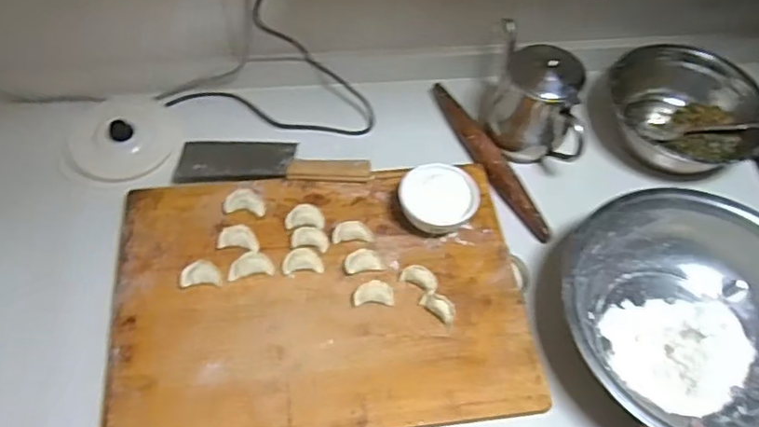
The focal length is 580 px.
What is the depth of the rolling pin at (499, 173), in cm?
83.6
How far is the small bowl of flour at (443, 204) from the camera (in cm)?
75.3
